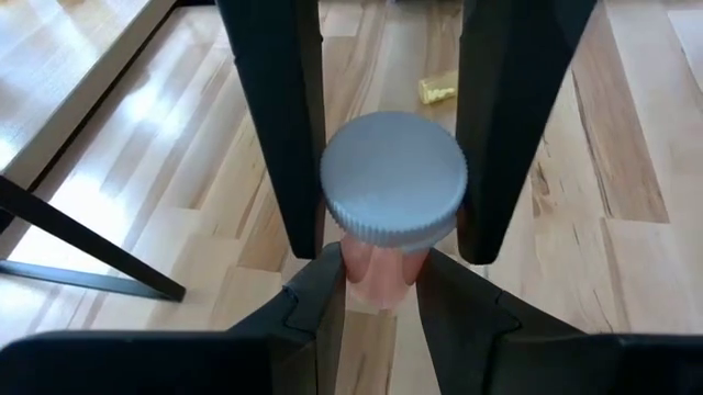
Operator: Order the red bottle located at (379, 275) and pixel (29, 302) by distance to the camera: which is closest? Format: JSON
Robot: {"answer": "red bottle located at (379, 275)"}
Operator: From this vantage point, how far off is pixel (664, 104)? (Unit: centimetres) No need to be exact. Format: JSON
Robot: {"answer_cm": 29}
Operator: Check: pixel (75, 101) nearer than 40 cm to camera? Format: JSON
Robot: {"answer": true}
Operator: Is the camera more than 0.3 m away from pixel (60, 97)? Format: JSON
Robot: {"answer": false}
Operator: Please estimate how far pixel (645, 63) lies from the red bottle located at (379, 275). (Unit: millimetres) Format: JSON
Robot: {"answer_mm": 370}
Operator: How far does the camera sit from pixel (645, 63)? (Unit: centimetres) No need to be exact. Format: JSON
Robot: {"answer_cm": 32}
